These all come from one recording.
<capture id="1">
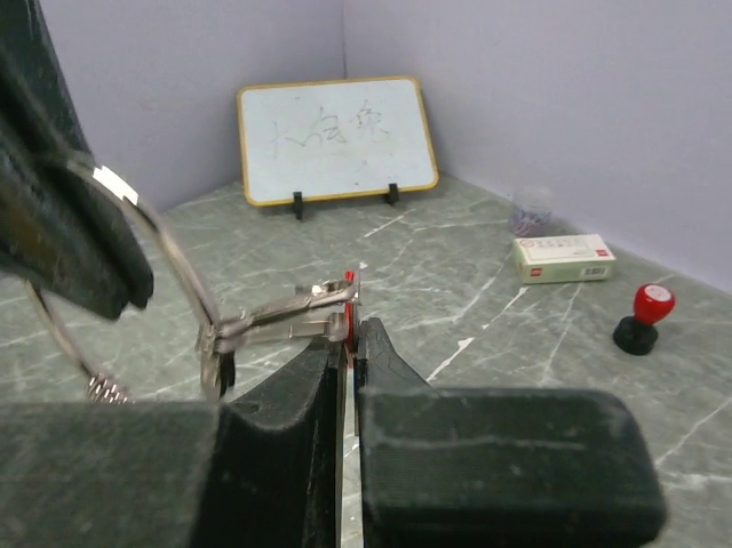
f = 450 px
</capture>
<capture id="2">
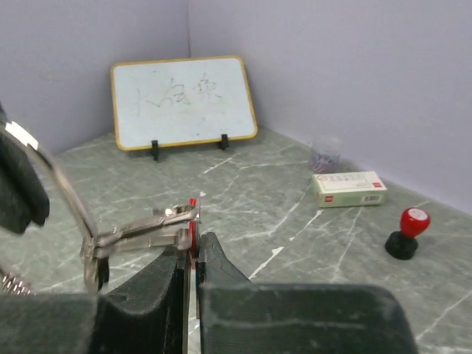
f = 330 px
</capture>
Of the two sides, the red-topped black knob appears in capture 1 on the right.
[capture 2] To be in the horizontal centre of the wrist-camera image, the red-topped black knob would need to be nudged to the left.
